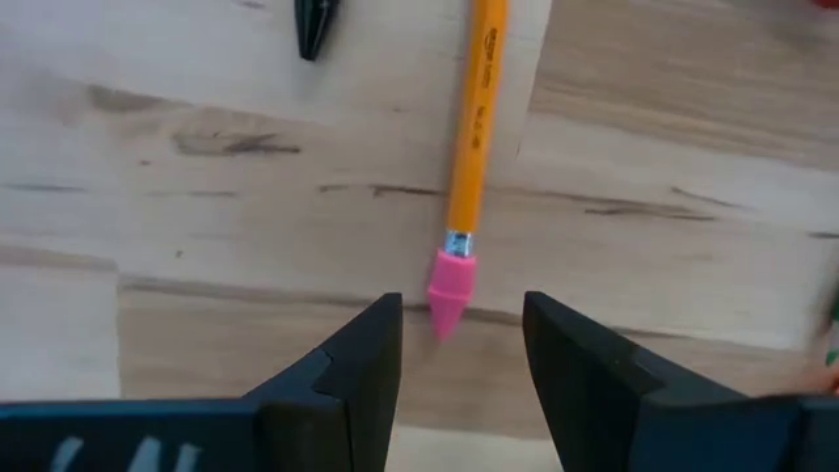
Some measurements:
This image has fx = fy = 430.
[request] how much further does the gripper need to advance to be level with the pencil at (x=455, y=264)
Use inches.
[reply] It's 0.4 in.
